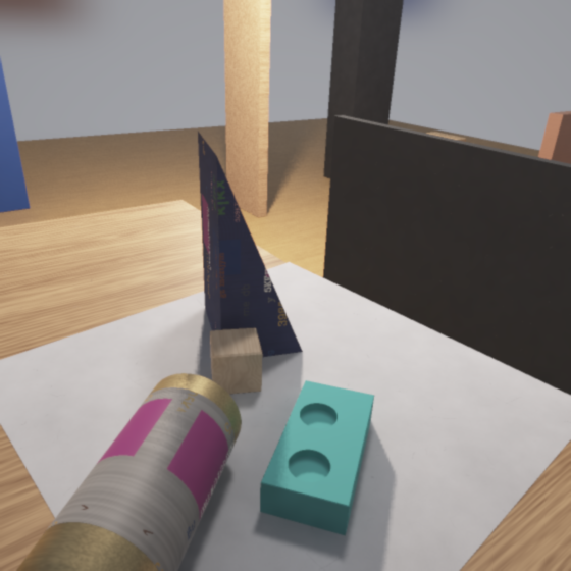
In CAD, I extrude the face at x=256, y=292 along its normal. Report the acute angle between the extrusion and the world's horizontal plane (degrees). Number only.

0

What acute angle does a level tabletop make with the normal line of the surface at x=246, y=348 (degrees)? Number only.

89

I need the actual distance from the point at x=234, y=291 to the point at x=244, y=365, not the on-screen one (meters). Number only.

0.062

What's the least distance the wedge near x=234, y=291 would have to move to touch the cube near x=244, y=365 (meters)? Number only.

0.007

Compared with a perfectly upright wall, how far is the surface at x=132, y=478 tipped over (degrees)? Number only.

83

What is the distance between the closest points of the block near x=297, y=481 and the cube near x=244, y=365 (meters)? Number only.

0.036

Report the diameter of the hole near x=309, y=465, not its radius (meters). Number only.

0.026

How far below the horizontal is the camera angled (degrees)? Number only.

26

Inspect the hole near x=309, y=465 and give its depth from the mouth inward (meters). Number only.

0.006

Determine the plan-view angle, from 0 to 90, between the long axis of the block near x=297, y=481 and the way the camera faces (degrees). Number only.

16

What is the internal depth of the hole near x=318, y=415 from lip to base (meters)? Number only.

0.006

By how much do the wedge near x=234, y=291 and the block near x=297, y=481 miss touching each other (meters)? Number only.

0.070

